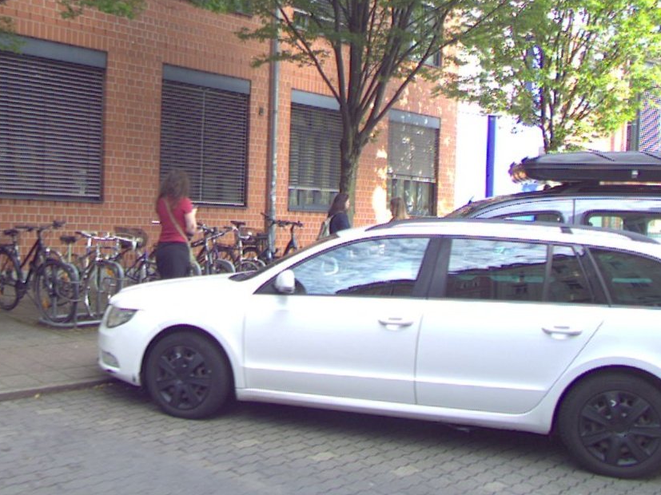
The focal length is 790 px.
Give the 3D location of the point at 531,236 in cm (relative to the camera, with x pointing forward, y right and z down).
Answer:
(556, 126, -7)

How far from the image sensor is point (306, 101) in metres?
17.6

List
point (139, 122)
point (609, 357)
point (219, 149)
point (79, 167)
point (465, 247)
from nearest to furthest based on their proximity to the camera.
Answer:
point (609, 357)
point (465, 247)
point (79, 167)
point (139, 122)
point (219, 149)

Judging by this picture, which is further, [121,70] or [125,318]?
[121,70]

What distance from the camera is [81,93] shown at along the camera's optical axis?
42.1ft

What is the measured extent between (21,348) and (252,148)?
31.7 feet

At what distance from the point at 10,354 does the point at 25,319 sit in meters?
1.69

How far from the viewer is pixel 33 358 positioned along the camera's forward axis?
6.57 m

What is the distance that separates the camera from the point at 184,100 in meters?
14.7

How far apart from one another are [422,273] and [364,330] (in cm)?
52

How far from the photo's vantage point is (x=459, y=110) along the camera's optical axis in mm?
24551

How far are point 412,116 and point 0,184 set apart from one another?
11.7m

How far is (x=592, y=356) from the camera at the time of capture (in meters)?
5.28

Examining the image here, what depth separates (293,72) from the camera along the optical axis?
17.0m

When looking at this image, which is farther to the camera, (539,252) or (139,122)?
(139,122)

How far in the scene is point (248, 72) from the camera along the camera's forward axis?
1591 cm

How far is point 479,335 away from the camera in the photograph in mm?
5339

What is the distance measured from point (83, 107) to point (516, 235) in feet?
35.8

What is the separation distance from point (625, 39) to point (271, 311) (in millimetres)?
12905

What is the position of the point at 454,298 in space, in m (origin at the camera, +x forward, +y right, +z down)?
(5.43, 0.76, 0.31)

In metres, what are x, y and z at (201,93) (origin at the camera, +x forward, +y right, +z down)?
(15.10, -2.46, -2.86)

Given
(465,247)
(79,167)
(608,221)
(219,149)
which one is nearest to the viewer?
(465,247)

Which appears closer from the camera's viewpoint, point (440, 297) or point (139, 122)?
point (440, 297)
